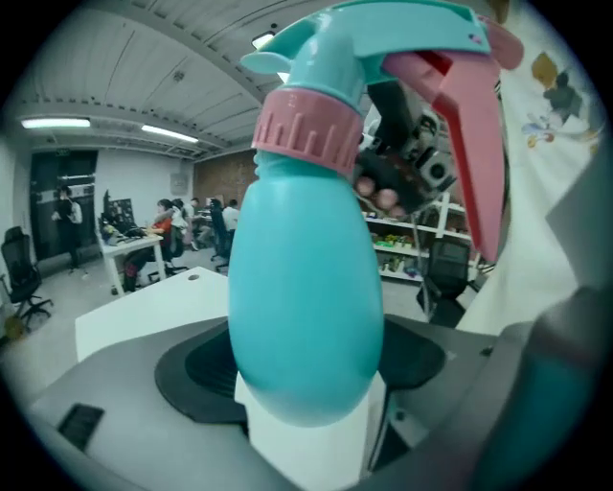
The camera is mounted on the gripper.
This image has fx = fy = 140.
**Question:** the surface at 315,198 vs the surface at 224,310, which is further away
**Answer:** The surface at 224,310

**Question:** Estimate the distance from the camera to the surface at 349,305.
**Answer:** 6.0 cm

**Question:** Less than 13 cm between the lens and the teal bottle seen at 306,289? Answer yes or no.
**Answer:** Yes

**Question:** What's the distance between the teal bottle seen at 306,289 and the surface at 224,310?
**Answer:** 48.1 cm

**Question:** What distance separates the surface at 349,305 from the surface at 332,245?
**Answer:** 2.8 cm

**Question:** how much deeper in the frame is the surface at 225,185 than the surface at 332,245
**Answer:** 368.9 cm

